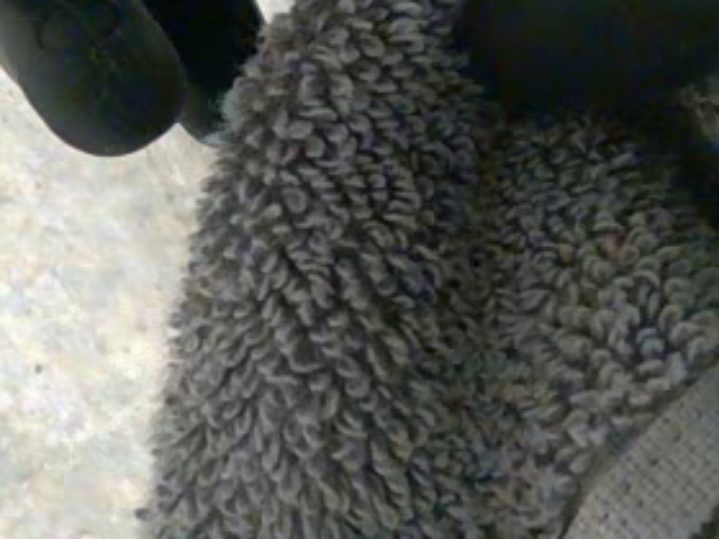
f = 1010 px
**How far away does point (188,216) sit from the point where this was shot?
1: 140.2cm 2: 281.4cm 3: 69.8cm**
3

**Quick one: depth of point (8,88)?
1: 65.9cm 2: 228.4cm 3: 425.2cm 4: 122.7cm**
1

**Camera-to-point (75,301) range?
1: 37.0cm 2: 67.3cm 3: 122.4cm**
2

